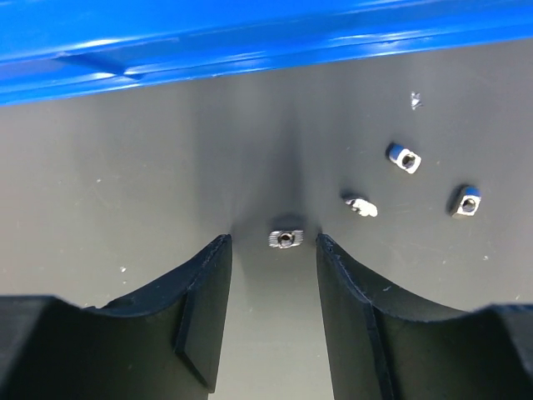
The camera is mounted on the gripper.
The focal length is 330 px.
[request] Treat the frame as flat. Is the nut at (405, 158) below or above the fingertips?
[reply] above
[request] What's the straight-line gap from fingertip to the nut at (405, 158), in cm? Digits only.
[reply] 6.9
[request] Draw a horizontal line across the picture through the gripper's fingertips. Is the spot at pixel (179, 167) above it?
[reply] yes
